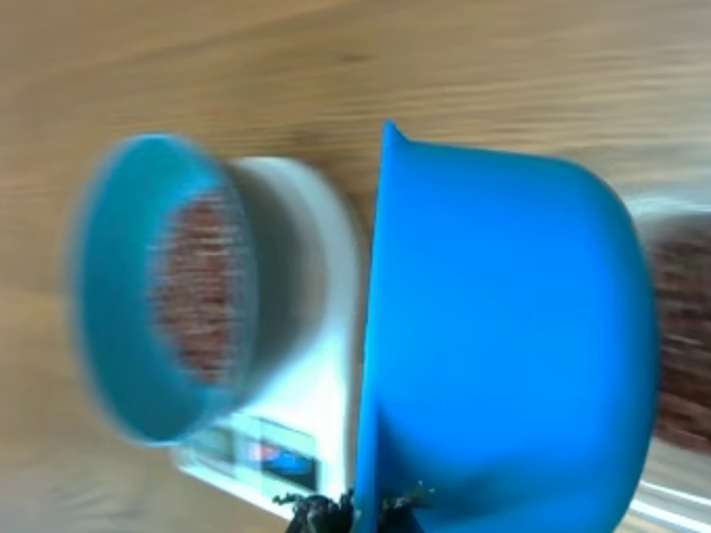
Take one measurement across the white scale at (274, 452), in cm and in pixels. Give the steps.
Physical size ~ 21.5 cm
Opposite edges: (255, 505), (317, 174)
Apparent size = sqrt((317 - 255)**2 + (505 - 174)**2) = 337 px
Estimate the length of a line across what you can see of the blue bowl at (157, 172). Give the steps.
Physical size ~ 16.5 cm
Opposite edges: (164, 134), (164, 444)
Apparent size = 444 - 134 = 310 px
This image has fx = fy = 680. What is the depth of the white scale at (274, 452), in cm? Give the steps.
Depth = focal length * physical size / apparent size = 680 * 21.5 / 337 = 43.4 cm
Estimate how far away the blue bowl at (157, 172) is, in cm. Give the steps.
Depth = focal length * physical size / apparent size = 680 * 16.5 / 310 = 36.2 cm
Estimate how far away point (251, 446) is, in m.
0.43
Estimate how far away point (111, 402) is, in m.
0.39
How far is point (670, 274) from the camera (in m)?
0.27
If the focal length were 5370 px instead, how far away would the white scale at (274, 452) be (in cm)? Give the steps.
Depth = focal length * physical size / apparent size = 5370 * 21.5 / 337 = 342.6 cm
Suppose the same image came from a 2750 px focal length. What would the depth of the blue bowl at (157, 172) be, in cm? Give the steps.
Depth = focal length * physical size / apparent size = 2750 * 16.5 / 310 = 146.4 cm
